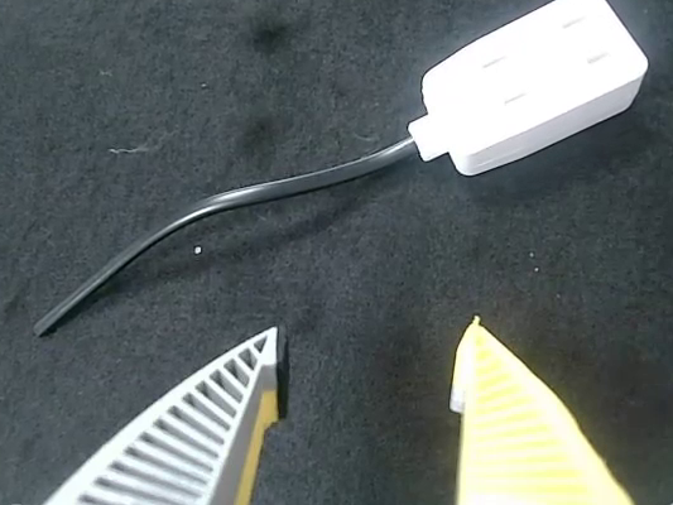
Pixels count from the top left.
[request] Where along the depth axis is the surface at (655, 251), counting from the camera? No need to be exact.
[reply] 15 centimeters
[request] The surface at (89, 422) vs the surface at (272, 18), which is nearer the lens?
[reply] the surface at (89, 422)
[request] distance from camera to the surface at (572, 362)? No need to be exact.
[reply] 15 centimeters
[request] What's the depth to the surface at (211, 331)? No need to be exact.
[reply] 17 centimeters
